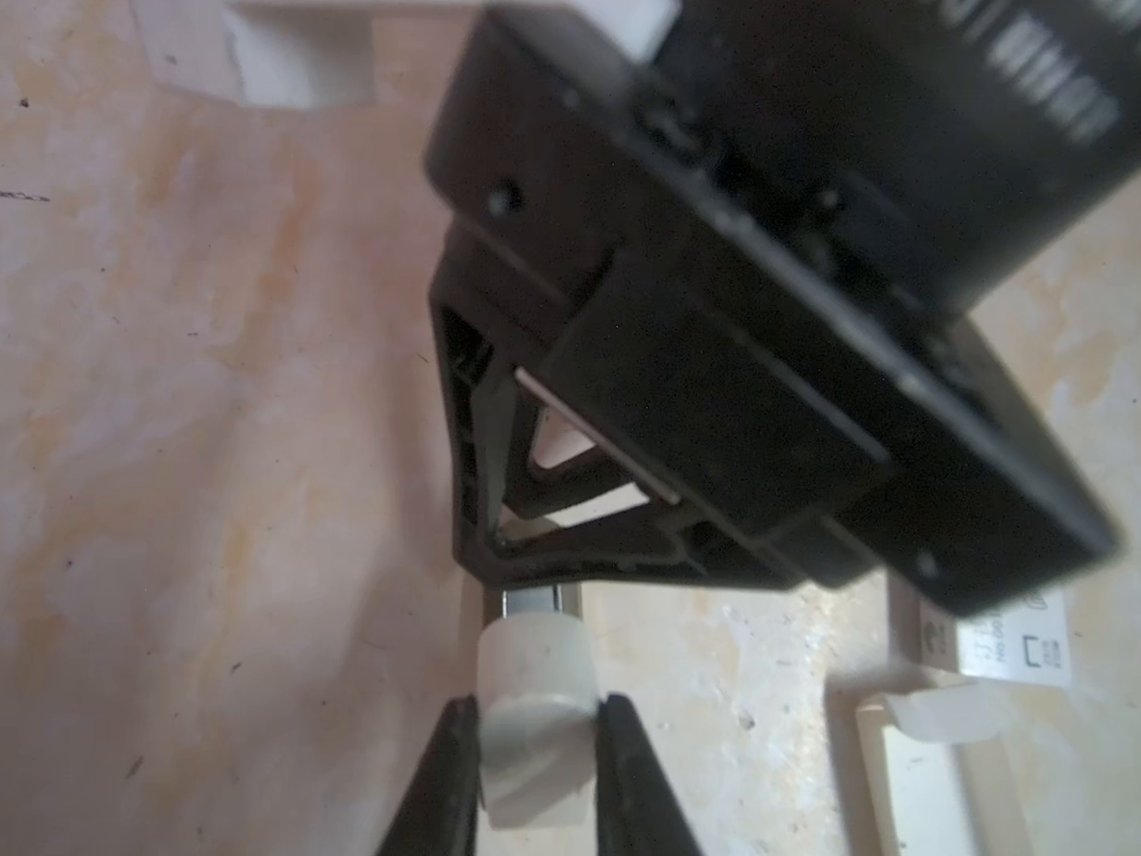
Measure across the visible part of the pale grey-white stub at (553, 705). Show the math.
Actual size ≈ 2.0 cm
Edge pixels: (477, 709), (598, 704)
Size in the image = √((598 - 477)² + (709 - 704)²) = 121 px
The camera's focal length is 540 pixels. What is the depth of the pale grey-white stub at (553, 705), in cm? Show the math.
Depth = focal length · actual size / size in the image = 540 · 2.0 / 121 = 8.9 cm
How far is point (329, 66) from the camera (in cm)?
9.0
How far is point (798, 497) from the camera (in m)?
0.047
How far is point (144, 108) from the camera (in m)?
0.193
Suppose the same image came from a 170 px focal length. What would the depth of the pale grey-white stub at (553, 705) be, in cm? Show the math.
Depth = focal length · actual size / size in the image = 170 · 2.0 / 121 = 2.8 cm
